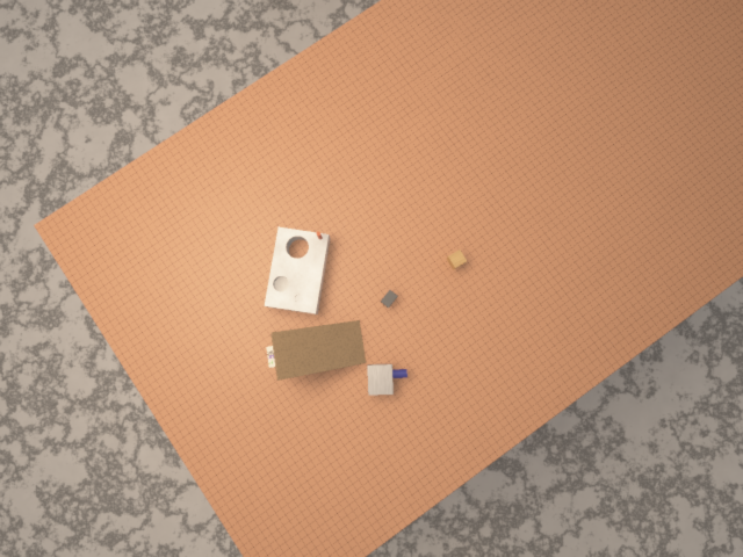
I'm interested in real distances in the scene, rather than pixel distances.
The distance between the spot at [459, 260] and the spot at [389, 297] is 19 cm.
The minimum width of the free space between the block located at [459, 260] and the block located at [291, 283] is 29 cm.
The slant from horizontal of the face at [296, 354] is 32°.
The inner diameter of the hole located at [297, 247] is 5 cm.
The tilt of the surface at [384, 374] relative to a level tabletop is 0°.
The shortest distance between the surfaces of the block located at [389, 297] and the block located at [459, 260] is 15 cm.
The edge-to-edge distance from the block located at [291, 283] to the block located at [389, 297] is 14 cm.
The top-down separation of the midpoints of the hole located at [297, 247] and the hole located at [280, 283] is 9 cm.
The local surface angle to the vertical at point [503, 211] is 90°.
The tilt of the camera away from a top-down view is 7°.
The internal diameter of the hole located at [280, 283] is 4 cm.
